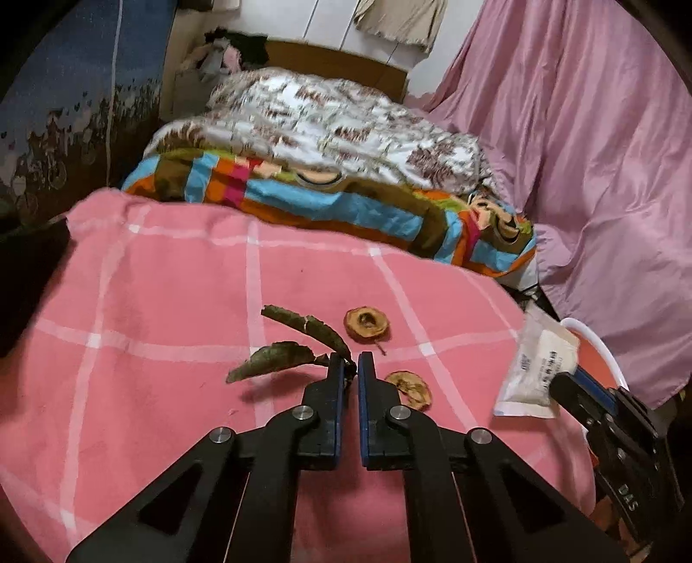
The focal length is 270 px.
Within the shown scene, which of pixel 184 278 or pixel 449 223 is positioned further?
pixel 449 223

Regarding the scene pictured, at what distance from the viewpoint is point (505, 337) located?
199 millimetres

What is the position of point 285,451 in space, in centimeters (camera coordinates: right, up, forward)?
(-1.6, -4.1, 5.8)

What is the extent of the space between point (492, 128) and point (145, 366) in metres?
1.70

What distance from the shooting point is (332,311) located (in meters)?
0.17

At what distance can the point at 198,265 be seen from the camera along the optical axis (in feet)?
0.53

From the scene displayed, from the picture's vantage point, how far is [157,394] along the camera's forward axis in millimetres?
96

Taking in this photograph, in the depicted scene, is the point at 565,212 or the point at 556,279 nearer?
the point at 556,279

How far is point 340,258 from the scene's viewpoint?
0.694ft

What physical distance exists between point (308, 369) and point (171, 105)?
2.13m

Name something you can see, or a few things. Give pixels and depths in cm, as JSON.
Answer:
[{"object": "pink checked blanket", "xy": [173, 303], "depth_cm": 13.3}]

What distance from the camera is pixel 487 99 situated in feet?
3.48

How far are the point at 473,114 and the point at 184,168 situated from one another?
1487 millimetres

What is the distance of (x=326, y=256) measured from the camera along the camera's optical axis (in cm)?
20.8

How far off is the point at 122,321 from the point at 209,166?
17.13 inches

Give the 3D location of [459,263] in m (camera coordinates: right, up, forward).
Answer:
(0.286, 0.073, 0.634)

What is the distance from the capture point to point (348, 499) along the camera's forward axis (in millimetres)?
90

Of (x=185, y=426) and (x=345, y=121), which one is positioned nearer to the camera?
(x=185, y=426)
